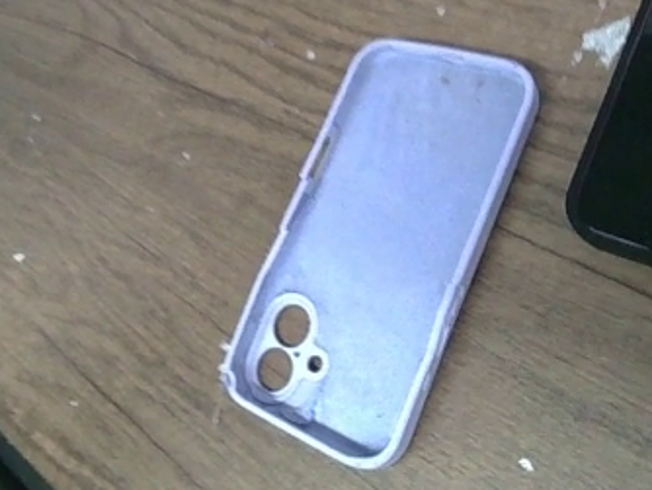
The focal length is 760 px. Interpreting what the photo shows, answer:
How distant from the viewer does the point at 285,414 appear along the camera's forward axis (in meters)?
0.284

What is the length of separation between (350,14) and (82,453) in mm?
220

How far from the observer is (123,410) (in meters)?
0.324

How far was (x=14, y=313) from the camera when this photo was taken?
371 mm

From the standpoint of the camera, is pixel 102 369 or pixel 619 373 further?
pixel 102 369

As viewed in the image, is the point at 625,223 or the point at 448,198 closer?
the point at 625,223

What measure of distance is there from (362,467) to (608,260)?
4.12 inches

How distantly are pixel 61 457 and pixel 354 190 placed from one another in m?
0.172

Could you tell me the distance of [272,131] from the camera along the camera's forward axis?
0.326 m

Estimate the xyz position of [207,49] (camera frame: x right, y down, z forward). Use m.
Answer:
(-0.057, -0.094, 0.358)

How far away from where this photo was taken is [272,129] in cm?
32.7

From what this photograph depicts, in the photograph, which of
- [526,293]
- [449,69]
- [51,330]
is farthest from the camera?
[51,330]

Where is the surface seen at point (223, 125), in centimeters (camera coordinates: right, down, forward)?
(-4.7, -5.4, 34.1)

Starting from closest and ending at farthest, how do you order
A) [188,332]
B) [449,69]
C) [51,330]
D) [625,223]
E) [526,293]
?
[625,223], [526,293], [449,69], [188,332], [51,330]

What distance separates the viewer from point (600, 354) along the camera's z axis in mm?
244

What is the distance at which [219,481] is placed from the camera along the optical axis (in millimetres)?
295

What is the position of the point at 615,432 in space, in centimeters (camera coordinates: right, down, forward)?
(8.6, 5.5, 23.7)

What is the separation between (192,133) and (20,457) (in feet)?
0.539

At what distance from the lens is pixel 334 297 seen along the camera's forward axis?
0.945 feet

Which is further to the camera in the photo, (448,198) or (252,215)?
(252,215)

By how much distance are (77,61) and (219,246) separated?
0.155 m

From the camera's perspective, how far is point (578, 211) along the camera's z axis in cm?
24.6

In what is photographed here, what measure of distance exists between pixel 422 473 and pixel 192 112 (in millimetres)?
190
